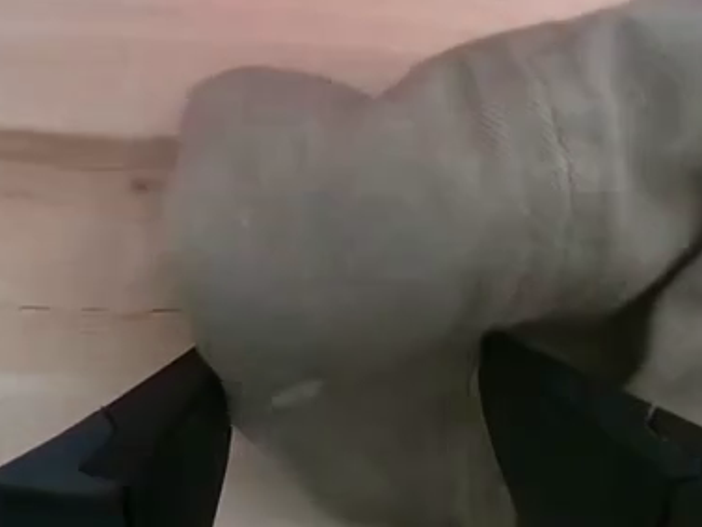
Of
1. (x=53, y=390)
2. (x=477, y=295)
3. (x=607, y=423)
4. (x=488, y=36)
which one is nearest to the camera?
(x=607, y=423)

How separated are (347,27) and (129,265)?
0.224 feet

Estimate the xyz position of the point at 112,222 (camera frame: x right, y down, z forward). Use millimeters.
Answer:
(-48, -8, 118)

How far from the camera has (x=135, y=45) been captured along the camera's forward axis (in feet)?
0.389

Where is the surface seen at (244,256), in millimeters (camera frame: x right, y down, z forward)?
(-15, -1, 85)

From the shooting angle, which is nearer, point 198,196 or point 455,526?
point 198,196

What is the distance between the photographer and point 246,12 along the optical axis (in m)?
0.124

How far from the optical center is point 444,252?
9.1 cm

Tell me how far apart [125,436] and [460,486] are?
69 mm

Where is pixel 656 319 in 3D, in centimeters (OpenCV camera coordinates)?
(5.0, 0.9, 10.3)

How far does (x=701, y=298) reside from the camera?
0.331 ft

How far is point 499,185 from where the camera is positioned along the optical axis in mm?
92

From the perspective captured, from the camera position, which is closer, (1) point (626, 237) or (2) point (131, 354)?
(1) point (626, 237)

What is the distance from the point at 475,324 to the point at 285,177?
0.127 ft

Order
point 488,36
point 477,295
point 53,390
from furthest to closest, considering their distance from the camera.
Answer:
point 488,36
point 53,390
point 477,295

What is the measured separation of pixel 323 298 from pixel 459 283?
0.021 m

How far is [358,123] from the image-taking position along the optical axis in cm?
9.3

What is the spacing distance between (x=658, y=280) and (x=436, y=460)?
4.9 centimetres

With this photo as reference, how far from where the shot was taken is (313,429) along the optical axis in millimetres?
101

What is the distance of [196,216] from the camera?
0.281 ft

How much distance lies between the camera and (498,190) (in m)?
0.092
